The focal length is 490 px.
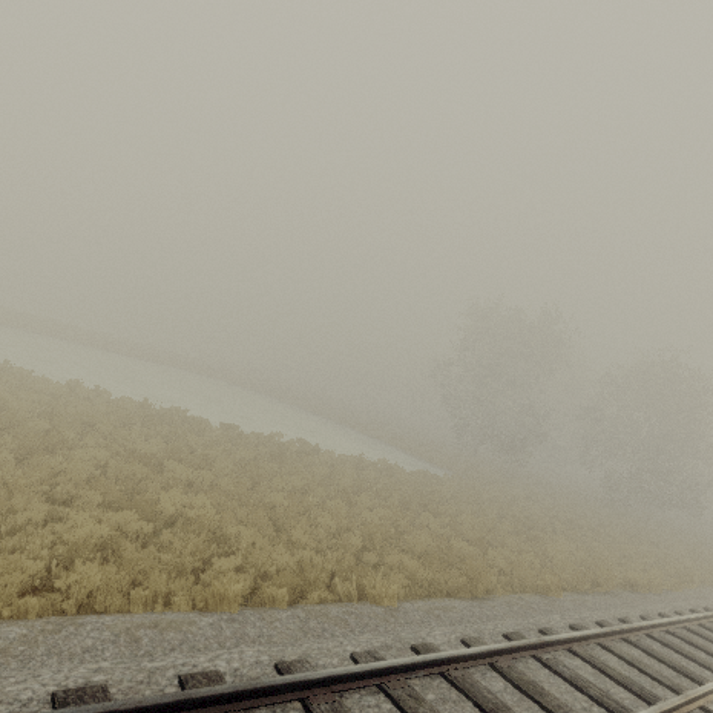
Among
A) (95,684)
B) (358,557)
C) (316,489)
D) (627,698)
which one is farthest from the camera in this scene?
(316,489)

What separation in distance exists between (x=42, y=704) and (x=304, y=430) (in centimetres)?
2809

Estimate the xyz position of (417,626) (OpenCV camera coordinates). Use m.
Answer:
(0.93, 4.23, 7.54)

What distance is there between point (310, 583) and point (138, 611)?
297cm

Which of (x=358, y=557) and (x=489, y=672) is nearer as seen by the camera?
(x=489, y=672)

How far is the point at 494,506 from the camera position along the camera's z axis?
21142 mm

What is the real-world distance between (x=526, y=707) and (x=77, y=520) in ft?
22.4

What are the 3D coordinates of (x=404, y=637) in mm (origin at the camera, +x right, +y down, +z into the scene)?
(649, 3977, 6811)

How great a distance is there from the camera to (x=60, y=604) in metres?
5.88

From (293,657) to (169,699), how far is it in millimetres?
1861

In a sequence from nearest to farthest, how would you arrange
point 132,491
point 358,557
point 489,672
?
point 489,672 < point 132,491 < point 358,557

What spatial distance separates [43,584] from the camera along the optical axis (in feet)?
20.9

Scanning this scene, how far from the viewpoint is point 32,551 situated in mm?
6557

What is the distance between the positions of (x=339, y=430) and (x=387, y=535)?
25.0 metres

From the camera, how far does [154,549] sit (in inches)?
303

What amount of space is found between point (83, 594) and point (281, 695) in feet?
10.1

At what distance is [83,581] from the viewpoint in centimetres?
603

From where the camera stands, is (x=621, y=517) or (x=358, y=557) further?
(x=621, y=517)

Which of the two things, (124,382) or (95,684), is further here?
(124,382)

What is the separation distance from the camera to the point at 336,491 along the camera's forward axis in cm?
1554
